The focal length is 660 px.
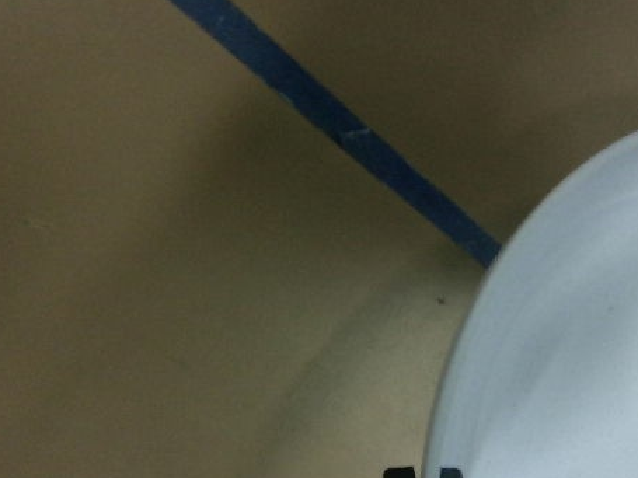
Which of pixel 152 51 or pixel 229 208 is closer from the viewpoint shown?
pixel 152 51

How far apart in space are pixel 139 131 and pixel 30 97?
0.027 metres

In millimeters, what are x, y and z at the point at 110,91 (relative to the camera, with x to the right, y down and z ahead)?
(-54, -38, 178)

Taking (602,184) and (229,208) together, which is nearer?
(602,184)

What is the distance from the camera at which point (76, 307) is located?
19.8cm

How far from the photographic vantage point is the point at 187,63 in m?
0.180

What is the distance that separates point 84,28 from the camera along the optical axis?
0.561 ft

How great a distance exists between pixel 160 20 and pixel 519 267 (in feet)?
0.372

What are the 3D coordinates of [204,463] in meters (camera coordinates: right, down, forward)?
(-0.040, 0.079, 0.232)

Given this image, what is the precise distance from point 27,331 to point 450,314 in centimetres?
13.6

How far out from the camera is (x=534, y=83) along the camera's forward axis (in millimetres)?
207

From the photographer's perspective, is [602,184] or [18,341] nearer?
[602,184]

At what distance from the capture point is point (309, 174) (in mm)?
201

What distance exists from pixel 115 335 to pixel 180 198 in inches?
1.89

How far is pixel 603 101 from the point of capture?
0.215m

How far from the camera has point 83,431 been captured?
215 mm

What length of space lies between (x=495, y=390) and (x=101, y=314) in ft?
0.385

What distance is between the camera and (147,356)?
210mm

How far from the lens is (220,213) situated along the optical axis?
0.648 feet

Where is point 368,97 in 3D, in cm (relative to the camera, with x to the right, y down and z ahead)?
(1.5, -4.2, 19.7)
